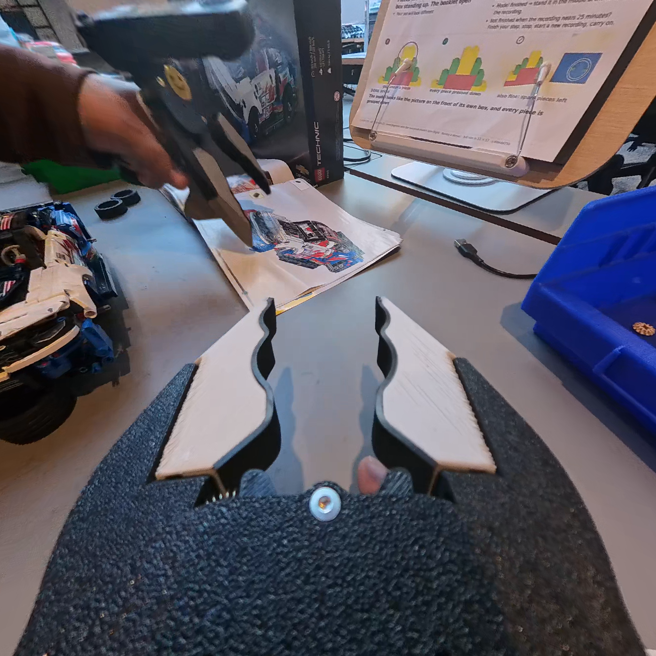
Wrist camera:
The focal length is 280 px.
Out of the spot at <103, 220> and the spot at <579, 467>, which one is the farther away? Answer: the spot at <103, 220>
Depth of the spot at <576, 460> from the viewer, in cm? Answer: approx. 16.3 cm
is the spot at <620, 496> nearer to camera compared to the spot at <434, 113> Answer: yep
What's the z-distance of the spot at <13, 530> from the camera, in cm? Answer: approx. 15.7 cm
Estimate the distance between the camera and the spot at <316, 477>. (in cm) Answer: approx. 16.6 cm
